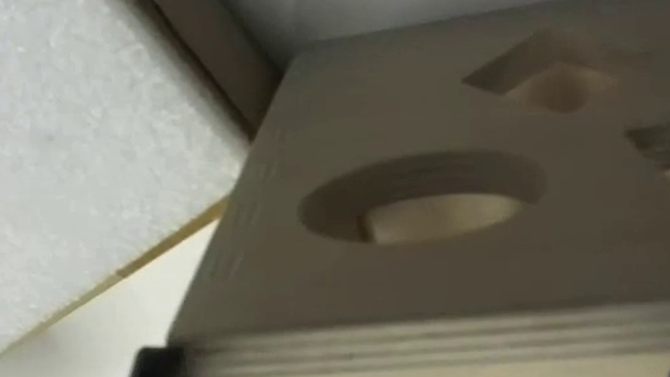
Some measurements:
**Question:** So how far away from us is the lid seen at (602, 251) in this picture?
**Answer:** About 6.1 in

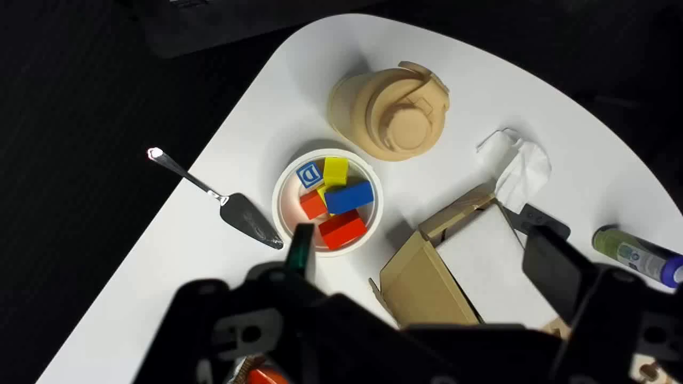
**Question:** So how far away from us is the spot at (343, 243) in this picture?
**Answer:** About 21.7 in

